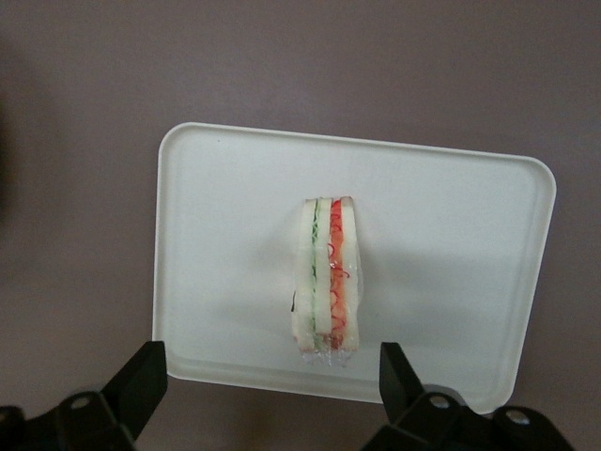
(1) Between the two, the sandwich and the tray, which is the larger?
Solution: the tray
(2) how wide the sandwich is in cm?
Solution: about 5.5 cm
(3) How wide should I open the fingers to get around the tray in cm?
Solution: about 27.0 cm
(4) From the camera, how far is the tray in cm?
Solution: about 36.5 cm
